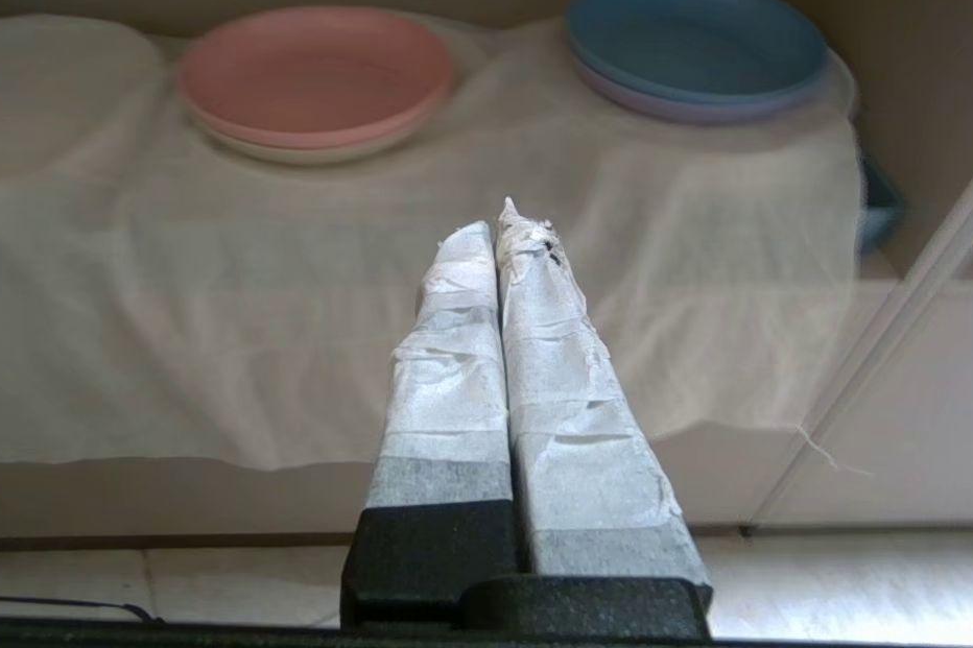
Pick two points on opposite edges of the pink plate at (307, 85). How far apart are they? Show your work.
Physical size ~ 18.5 cm
Endpoints: (180, 85), (454, 85)
Size in the image = 454 - 180 = 274 px
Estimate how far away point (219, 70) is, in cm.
48.4
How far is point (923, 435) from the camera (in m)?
0.59
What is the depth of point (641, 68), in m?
0.49
